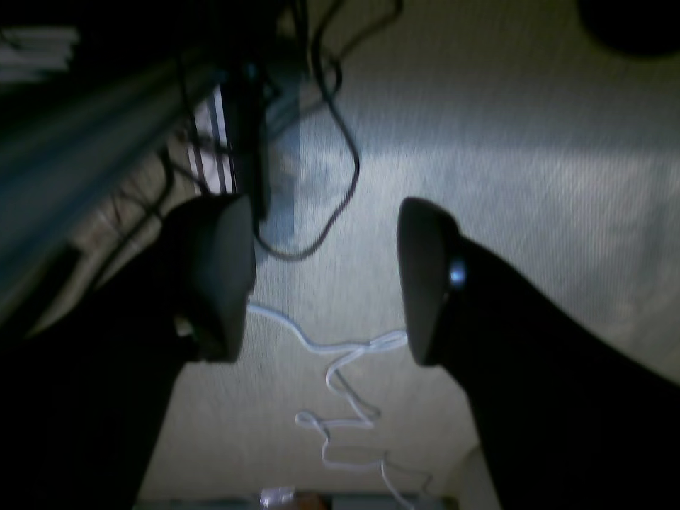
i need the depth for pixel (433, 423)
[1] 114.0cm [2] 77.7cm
1

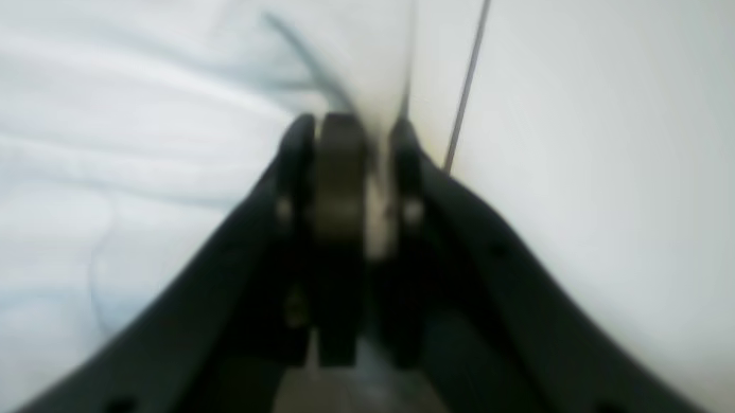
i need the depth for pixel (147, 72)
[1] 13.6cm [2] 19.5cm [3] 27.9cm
1

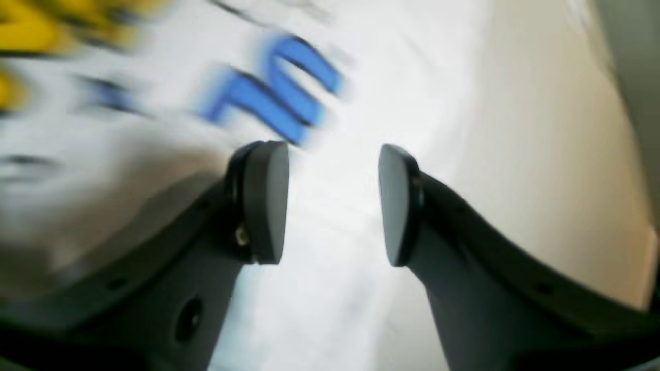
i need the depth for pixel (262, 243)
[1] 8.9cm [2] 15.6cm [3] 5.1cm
1

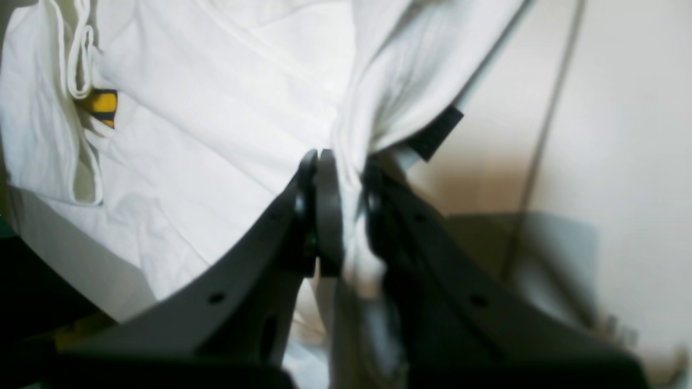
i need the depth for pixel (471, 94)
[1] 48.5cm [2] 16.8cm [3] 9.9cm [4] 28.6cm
3

